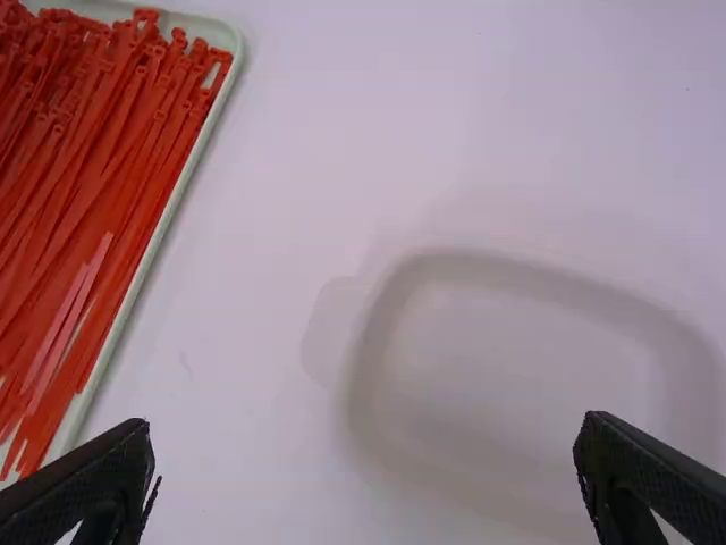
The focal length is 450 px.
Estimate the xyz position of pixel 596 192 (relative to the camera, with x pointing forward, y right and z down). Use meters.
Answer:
(0.287, 0.150, -0.055)

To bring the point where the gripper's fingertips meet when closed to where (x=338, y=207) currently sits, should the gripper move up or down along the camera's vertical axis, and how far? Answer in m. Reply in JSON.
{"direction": "up", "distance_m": 0.083}

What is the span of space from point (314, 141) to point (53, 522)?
0.29 meters

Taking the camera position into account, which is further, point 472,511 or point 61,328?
point 61,328

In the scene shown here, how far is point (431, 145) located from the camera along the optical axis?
1.011ft

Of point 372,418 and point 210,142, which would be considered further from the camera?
point 210,142

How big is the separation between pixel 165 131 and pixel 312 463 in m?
0.25

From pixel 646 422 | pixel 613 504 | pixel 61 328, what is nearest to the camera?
pixel 613 504

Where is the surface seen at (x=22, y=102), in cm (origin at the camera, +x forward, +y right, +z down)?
(34.4, -26.7, -13.6)

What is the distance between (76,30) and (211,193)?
0.20m

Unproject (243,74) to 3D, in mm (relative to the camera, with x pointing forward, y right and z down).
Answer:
(342, -94, -157)

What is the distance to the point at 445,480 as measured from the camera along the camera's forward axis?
25.2 cm

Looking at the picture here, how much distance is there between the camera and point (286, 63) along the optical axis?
1.117 feet

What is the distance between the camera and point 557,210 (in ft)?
0.94

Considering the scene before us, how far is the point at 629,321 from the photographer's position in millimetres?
262

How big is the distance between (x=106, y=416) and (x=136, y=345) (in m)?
0.05

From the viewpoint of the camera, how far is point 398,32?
0.34m

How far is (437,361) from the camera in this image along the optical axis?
26.9 centimetres

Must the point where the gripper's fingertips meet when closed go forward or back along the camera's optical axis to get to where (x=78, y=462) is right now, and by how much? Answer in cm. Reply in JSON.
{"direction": "back", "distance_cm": 2.2}

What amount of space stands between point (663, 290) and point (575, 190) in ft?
0.26

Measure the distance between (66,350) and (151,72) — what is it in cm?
21.2

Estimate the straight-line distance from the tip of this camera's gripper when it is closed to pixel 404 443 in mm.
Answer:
177

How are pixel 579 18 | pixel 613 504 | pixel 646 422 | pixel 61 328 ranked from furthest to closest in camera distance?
1. pixel 579 18
2. pixel 61 328
3. pixel 646 422
4. pixel 613 504

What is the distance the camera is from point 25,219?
0.32 m

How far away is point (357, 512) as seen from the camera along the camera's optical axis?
253 mm

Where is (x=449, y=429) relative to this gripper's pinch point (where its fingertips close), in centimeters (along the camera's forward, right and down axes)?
(16.4, 4.9, 5.4)

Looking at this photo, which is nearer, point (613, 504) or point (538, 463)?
point (613, 504)
